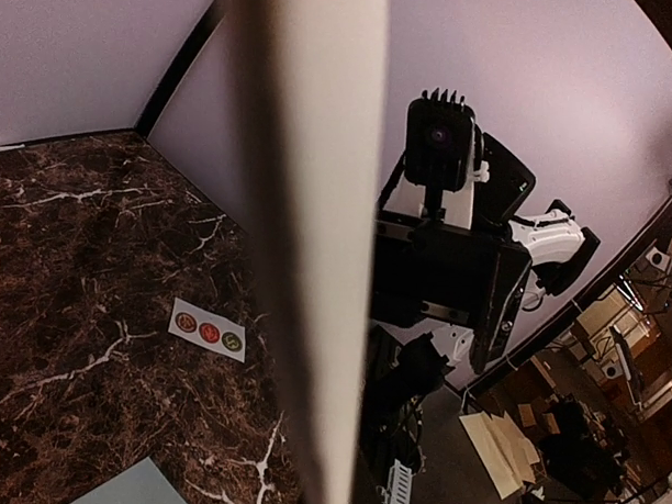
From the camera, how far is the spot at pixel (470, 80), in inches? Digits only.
25.2
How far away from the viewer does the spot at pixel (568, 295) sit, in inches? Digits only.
28.4
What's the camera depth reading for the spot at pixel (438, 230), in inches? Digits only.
8.5
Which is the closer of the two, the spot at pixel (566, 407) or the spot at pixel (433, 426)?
spot at pixel (433, 426)
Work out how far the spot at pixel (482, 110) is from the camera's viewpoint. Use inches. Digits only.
25.8
